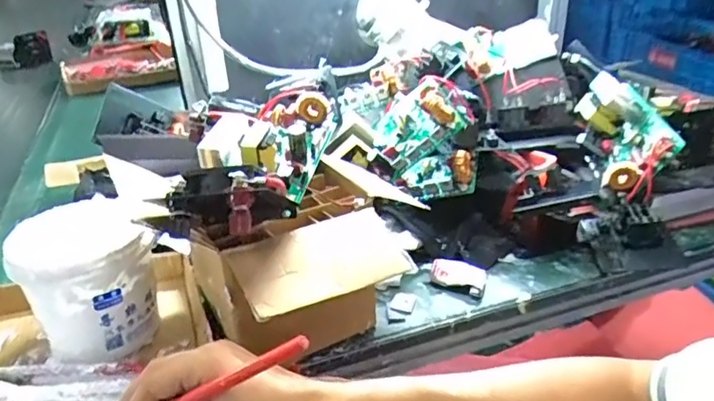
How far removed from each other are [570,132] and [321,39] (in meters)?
0.525

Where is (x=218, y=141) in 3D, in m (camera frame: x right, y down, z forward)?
(-0.142, -0.060, 0.563)

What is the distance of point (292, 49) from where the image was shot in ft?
3.487

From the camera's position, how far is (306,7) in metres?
1.031

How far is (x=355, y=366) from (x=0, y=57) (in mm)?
1718

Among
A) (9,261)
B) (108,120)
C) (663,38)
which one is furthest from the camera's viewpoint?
(663,38)

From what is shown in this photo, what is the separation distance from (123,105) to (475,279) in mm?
564

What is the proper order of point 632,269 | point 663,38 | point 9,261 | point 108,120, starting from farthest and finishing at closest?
point 663,38
point 108,120
point 632,269
point 9,261

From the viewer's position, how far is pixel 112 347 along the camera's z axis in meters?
0.518

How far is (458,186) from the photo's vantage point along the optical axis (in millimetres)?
663

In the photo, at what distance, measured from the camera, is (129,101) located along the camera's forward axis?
813mm

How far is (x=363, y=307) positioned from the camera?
0.524m

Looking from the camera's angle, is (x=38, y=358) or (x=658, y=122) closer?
(x=38, y=358)

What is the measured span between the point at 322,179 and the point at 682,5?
1.420 metres

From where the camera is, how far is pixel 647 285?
2.095 feet

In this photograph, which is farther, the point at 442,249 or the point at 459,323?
the point at 442,249

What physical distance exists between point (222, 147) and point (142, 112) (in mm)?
323

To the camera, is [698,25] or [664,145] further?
[698,25]

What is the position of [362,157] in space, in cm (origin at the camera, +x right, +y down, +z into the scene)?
(0.7, -5.2, 67.4)

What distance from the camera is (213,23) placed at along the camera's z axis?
0.944 metres

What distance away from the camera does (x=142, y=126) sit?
781 millimetres

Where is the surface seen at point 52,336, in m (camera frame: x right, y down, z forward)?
(-0.283, 0.127, 0.512)

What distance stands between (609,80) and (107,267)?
0.646m
